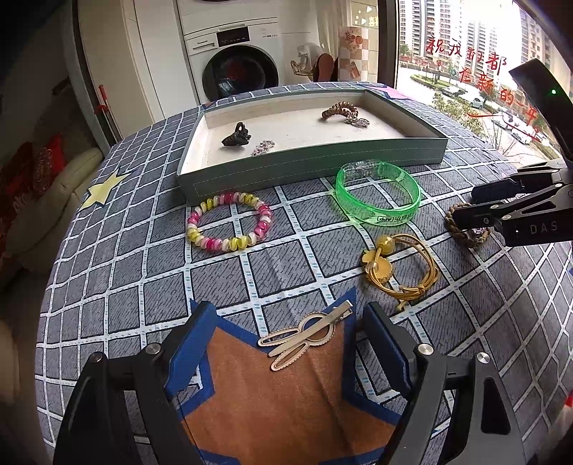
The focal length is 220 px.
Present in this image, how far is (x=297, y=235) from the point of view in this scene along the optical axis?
15.9 centimetres

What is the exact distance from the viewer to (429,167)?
20.6 cm

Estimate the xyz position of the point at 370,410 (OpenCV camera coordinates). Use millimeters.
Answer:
(42, 86, 85)

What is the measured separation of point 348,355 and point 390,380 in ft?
0.118

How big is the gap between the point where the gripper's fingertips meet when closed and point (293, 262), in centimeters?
2.8

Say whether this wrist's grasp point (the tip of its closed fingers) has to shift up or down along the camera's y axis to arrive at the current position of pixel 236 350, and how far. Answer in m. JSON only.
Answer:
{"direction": "down", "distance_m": 0.025}

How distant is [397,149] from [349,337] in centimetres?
18.0

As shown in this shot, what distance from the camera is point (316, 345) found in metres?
0.112

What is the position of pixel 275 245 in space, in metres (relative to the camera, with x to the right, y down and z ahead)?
(-0.010, 0.000, 0.155)

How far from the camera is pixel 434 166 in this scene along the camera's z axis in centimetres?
20.7

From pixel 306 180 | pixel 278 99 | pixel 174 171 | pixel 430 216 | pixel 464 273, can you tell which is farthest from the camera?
pixel 278 99

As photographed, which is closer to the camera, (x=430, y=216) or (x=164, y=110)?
(x=430, y=216)

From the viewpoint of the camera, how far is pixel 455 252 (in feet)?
0.448

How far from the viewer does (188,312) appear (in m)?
0.130

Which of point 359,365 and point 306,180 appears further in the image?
point 306,180

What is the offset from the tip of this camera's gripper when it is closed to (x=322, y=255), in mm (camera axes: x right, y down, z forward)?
(23, -27, 17)

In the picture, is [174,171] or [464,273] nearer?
[464,273]

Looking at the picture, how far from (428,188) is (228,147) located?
0.774 feet

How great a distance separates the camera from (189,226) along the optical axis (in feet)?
0.550

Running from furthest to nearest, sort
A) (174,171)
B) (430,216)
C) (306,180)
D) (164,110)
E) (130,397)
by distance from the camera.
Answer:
1. (164,110)
2. (174,171)
3. (306,180)
4. (430,216)
5. (130,397)

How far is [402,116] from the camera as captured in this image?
0.817 ft

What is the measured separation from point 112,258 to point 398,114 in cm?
40.1

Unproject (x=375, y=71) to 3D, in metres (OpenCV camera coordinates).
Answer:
(0.526, -1.047, 0.955)

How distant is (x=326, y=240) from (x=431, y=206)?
10.8 cm

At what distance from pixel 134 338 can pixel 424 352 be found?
0.559 feet

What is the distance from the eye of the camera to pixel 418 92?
260.8cm

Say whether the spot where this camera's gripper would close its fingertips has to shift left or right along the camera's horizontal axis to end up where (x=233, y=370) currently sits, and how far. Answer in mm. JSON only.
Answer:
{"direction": "left", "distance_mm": 31}
